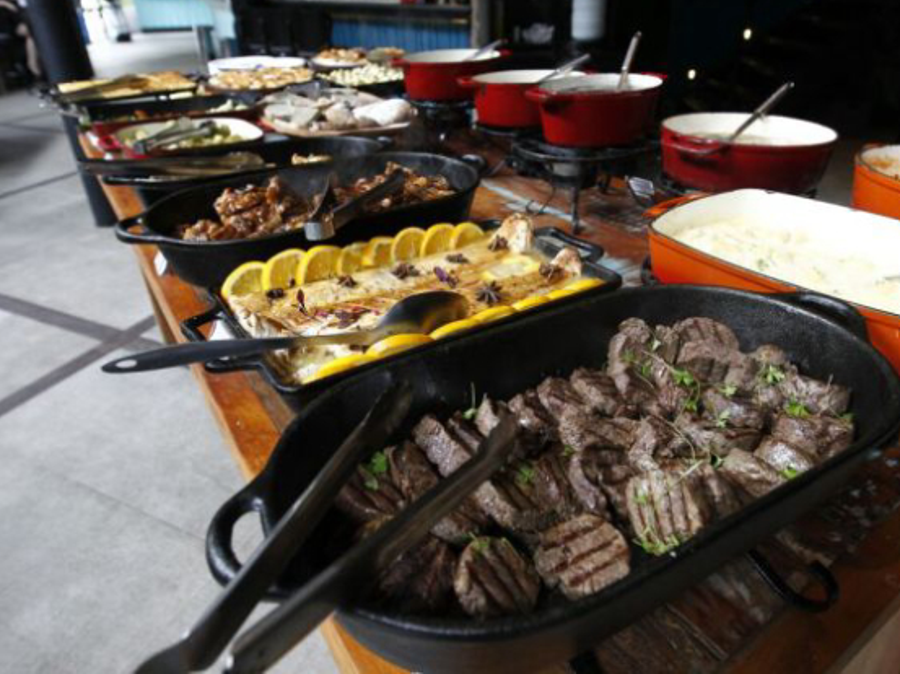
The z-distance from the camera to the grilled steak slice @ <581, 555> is 459 millimetres.
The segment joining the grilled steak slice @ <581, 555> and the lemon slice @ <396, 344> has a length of 236 millimetres.
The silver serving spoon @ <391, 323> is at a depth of 655 millimetres.
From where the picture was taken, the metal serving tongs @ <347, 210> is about 815 millimetres away.
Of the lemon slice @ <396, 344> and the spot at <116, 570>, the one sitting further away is the spot at <116, 570>.
